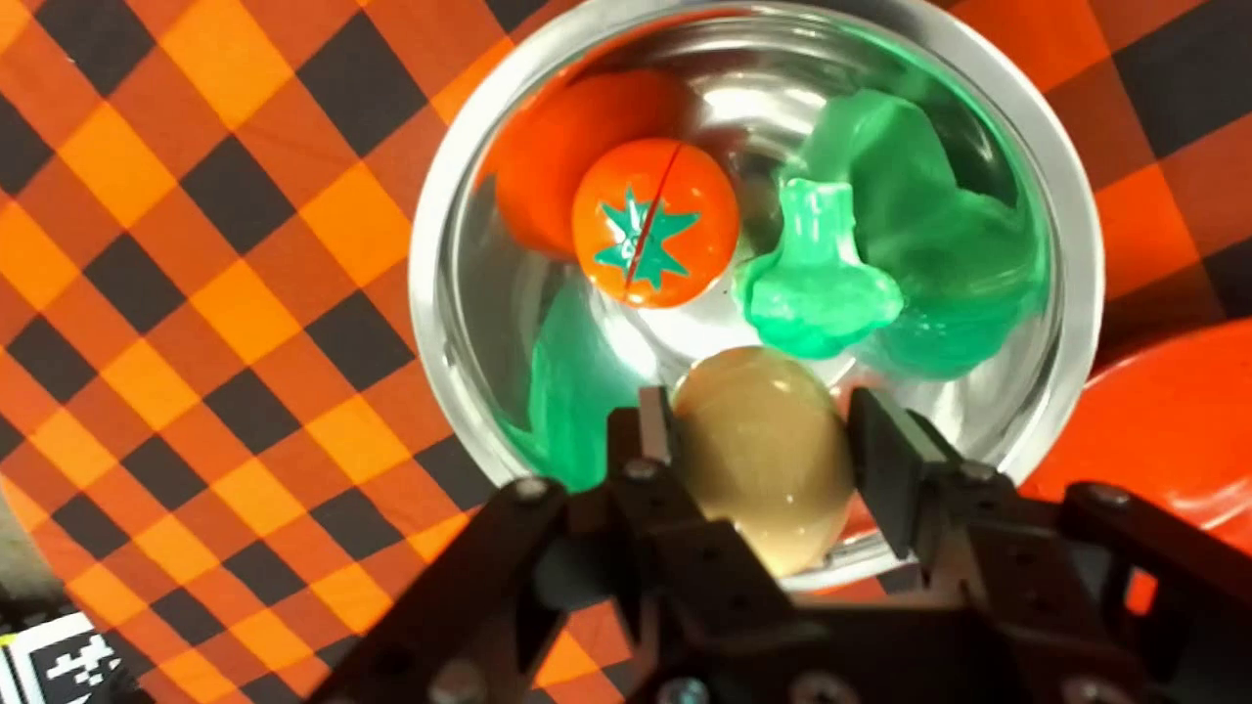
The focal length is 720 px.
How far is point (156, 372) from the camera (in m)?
0.36
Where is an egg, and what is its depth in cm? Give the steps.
Pixel: (766, 454)
Endpoints: (684, 376), (844, 521)
Apparent span = sqrt((844 - 684)^2 + (521 - 376)^2) = 216 px
Physical span ≈ 4.8 cm
Depth = focal length * physical span / apparent span = 720 * 4.8 / 216 = 16.0 cm
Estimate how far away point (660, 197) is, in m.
0.23
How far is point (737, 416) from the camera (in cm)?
15.5
